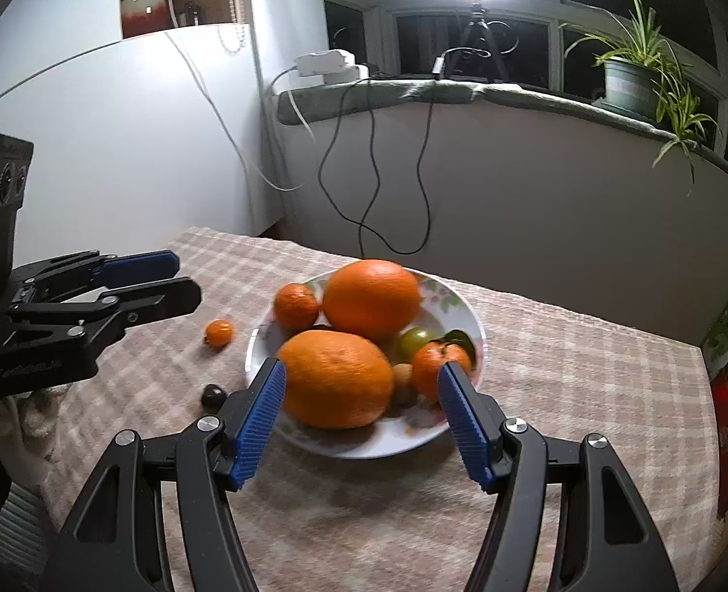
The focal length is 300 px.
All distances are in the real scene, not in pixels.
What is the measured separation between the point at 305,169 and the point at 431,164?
0.29 meters

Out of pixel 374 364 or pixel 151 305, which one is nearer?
pixel 151 305

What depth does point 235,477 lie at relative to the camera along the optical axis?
6.2cm

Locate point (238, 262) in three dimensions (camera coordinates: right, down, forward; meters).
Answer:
(-0.166, -0.044, 0.372)

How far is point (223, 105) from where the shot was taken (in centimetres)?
47.5

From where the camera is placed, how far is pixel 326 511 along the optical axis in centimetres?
15.1

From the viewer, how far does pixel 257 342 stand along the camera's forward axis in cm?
22.4

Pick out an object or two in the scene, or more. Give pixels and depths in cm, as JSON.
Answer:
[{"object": "tiny orange fruit", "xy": [220, 333], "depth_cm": 25.6}]

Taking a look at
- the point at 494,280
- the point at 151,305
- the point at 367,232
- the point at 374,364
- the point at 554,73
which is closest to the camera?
the point at 151,305

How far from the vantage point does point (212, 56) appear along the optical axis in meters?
0.40

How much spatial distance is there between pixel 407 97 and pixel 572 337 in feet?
1.46

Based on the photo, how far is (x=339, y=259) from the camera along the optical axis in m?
0.36

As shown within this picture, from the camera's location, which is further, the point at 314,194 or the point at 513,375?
the point at 314,194

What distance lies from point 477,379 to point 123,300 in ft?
0.67

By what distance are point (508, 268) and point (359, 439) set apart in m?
0.51

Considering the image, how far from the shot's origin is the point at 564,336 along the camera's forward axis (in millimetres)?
234

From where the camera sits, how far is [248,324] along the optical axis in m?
0.29

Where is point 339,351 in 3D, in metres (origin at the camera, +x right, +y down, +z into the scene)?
(-0.013, 0.030, 0.161)
